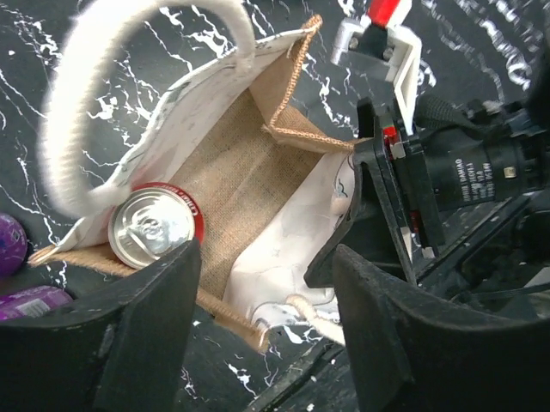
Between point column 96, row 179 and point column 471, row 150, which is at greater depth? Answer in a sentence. Point column 96, row 179 lies farther out.
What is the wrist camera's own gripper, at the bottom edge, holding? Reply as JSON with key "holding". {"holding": null}
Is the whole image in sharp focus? No, some parts are blurry
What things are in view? There is an open bag with white rope handles, a can inside it, purple objects at the left, a dark marbled surface, and black robotic equipment with a camera lens.
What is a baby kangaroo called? A joey
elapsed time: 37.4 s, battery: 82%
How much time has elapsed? The elapsed time is 37.4 s.
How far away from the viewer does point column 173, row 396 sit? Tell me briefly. Approximately 11.6cm.
